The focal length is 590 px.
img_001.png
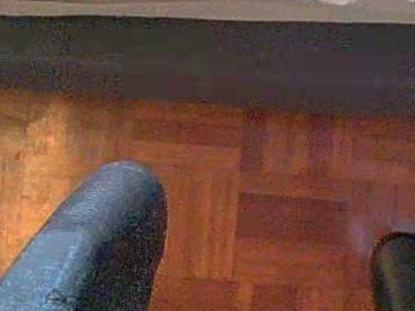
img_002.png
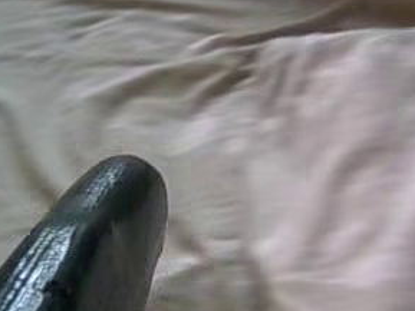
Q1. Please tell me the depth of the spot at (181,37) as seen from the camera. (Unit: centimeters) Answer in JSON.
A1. {"answer_cm": 66}

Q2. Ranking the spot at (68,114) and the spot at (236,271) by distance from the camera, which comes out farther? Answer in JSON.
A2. {"answer": "spot at (68,114)"}

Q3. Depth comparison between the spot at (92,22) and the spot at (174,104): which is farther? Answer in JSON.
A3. {"answer": "spot at (92,22)"}

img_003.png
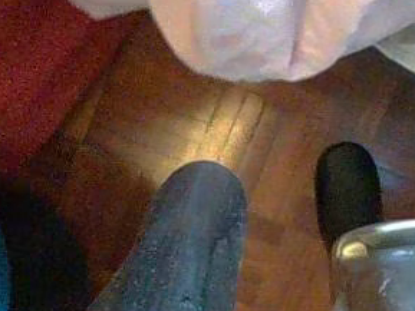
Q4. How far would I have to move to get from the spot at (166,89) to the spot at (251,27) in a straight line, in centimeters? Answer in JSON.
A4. {"answer_cm": 44}

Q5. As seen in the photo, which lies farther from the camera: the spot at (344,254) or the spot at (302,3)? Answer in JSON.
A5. {"answer": "spot at (344,254)"}

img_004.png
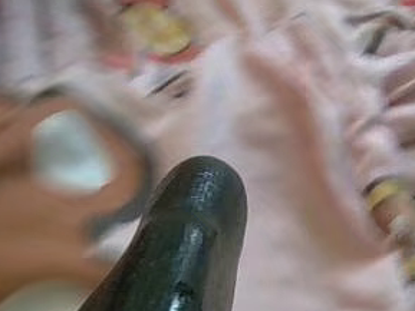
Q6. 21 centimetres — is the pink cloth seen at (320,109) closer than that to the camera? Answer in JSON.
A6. {"answer": false}

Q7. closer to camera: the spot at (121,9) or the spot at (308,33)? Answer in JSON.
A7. {"answer": "spot at (308,33)"}

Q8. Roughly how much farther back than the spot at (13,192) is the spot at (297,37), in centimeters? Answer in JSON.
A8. {"answer_cm": 18}

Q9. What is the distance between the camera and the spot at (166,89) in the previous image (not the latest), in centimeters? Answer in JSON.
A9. {"answer_cm": 68}

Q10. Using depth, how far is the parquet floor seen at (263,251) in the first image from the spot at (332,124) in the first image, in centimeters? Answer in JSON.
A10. {"answer_cm": 17}

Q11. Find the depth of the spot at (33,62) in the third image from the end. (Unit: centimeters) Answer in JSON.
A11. {"answer_cm": 64}

